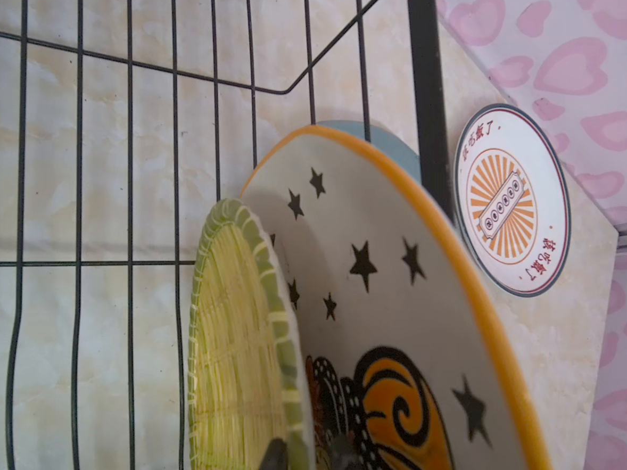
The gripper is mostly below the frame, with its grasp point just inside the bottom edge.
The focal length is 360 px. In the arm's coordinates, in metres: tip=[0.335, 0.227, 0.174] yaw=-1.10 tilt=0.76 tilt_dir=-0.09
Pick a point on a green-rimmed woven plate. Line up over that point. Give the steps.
Green-rimmed woven plate: pixel (248, 376)
Where the gripper would land: (230, 402)
Offset right in the image ≈ 0.003 m
Offset up in the image ≈ 0.012 m
Image right, in the arm's axes = (cos(yaw), sin(yaw)) = (cos(-1.10), sin(-1.10)) = (0.454, -0.891)
Image up, in the arm's axes = (-sin(yaw), cos(yaw)) = (0.891, 0.454)
Move = offset right × image right + offset up × image up = 0.003 × (0.454, -0.891) + 0.012 × (0.891, 0.454) = (0.012, 0.003) m
Goal = tip + move = (0.335, 0.227) + (0.012, 0.003) = (0.347, 0.230) m
Distance to move = √(0.012² + 0.003²) = 0.012 m
Lined up to begin with (within 0.02 m)? 0.012 < 0.02, so yes
